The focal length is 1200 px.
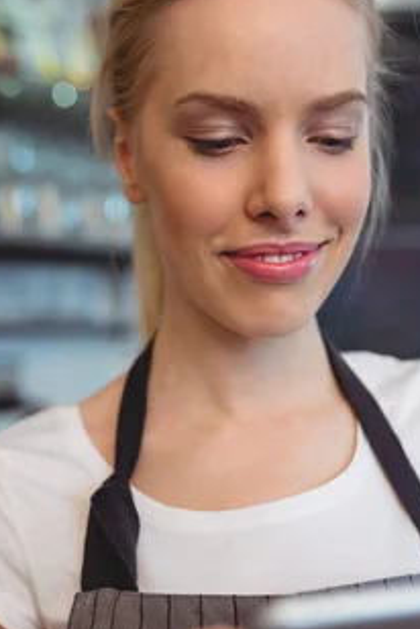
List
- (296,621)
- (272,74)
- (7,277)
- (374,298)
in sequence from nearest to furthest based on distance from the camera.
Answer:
1. (296,621)
2. (272,74)
3. (7,277)
4. (374,298)

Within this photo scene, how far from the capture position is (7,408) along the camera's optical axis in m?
3.46

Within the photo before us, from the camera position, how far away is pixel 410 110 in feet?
15.4

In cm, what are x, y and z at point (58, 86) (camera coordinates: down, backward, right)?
(-66, -352, -44)

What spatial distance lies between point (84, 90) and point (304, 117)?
2741mm

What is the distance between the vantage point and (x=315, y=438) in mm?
1092

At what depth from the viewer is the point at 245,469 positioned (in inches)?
42.0

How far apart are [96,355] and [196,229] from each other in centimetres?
316

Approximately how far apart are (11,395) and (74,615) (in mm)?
2581

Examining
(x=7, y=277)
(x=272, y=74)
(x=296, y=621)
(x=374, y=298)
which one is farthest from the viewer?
(x=374, y=298)

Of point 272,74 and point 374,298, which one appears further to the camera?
point 374,298

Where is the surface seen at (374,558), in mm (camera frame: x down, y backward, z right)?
(209, -1011, 140)

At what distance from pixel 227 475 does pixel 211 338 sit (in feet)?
0.42

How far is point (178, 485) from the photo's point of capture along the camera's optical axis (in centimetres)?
106

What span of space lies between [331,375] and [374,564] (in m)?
0.21

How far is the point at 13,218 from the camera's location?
3546 mm

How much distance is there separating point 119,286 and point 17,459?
3.01 meters

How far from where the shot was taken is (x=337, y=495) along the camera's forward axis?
3.40ft

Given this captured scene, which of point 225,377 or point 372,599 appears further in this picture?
point 225,377

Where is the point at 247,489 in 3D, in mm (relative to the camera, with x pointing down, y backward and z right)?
(154, -1048, 33)

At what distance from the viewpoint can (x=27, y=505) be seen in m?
1.05

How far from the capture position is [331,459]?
1075 mm

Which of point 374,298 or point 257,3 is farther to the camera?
point 374,298
